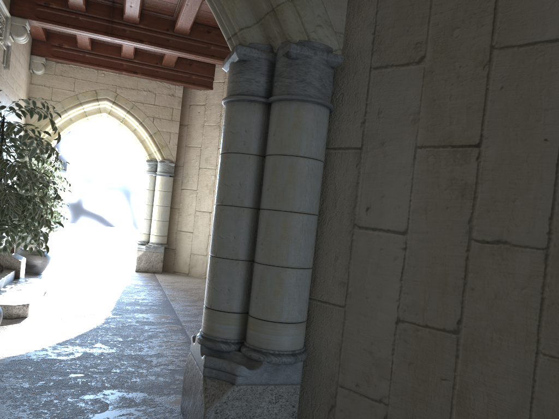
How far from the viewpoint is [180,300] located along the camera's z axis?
5.48 metres

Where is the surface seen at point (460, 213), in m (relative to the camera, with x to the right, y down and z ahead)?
(0.66, -0.07, 1.75)

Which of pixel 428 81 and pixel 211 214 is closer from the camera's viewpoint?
pixel 428 81

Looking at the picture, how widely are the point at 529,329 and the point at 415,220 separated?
0.55m

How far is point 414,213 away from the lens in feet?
6.14

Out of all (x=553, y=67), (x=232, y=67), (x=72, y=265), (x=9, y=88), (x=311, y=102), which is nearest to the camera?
(x=553, y=67)

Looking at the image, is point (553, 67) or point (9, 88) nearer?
point (553, 67)

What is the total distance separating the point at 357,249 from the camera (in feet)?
6.69

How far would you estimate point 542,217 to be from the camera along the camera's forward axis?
5.15ft

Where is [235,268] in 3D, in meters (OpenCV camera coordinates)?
(-0.19, 0.16, 2.11)

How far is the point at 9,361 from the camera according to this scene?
2.89 m

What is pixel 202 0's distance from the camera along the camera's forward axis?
493 centimetres

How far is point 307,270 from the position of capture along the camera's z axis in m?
2.06

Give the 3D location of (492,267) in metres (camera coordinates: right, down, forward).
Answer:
(0.73, 0.12, 1.67)

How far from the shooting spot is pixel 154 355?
3317 mm

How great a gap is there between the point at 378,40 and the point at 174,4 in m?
4.21

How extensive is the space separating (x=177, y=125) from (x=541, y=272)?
669 cm

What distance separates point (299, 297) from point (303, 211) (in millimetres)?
364

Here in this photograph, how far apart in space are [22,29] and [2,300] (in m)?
3.15

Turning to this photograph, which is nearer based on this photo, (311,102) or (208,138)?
(311,102)

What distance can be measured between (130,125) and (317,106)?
606 cm

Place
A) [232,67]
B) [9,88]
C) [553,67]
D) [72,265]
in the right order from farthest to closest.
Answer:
[72,265], [9,88], [232,67], [553,67]

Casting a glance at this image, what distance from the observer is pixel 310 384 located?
85.2 inches
